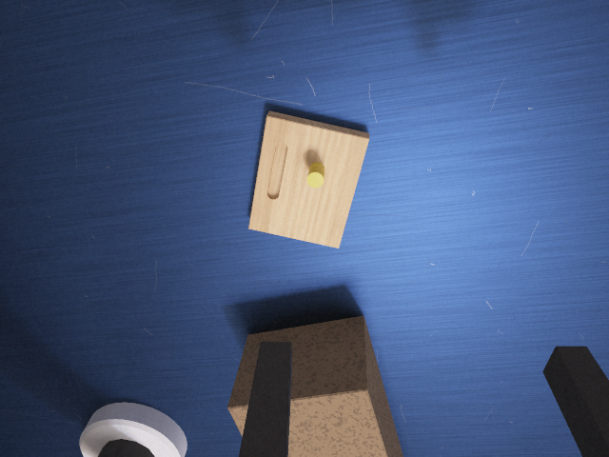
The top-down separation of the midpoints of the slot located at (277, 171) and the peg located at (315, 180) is 2.3 cm.
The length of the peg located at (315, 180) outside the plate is 1.6 cm.
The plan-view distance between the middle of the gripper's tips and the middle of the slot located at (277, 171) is 6.4 cm.
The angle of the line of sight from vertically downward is 29 degrees.
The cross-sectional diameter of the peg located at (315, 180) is 0.9 cm.
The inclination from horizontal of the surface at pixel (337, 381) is 90 degrees.
